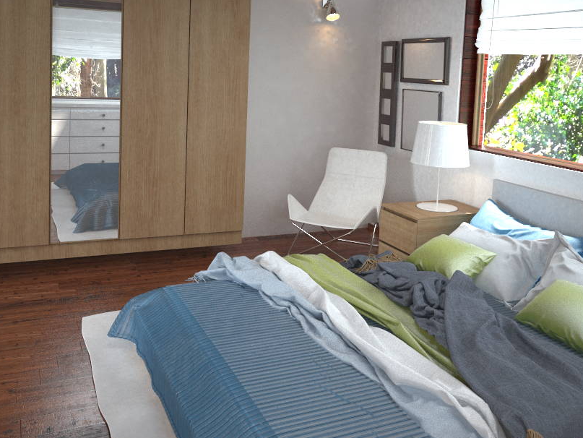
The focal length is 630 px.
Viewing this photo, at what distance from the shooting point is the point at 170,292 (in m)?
3.23

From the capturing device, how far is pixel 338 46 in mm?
5324

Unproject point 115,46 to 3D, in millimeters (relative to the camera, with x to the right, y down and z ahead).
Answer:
(-1154, -1126, 4063)

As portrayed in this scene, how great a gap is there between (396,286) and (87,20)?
8.41 feet

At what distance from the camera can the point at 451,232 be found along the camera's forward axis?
13.7ft

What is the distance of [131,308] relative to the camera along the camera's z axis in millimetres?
3256

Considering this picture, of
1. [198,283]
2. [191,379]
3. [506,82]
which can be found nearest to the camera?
[191,379]

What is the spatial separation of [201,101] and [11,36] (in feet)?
4.12

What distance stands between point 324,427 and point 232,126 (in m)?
2.78

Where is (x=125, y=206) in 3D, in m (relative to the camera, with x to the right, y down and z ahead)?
(-1.12, -0.09, 4.33)

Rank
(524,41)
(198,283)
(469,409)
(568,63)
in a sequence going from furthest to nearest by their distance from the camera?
(524,41) > (568,63) > (198,283) > (469,409)

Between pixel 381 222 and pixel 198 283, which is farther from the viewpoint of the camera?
pixel 381 222

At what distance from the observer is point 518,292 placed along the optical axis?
3.30 m

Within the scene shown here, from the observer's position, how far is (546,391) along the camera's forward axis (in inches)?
82.3

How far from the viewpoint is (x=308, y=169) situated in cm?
549

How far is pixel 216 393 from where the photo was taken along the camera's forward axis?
2350 mm

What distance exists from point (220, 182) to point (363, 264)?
4.92 feet

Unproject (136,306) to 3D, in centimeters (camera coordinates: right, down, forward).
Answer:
(-77, 42, 325)

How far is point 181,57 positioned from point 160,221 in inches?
45.0

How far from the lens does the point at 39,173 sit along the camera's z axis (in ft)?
13.3

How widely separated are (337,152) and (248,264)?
6.54 feet

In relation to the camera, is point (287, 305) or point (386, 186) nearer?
point (287, 305)

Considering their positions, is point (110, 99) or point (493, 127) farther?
point (493, 127)
